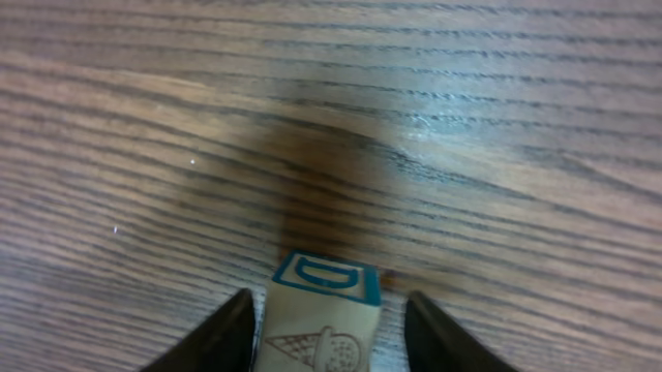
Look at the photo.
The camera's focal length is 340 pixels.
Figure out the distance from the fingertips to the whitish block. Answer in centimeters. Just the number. 1.4
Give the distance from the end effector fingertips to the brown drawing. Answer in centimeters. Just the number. 1.4
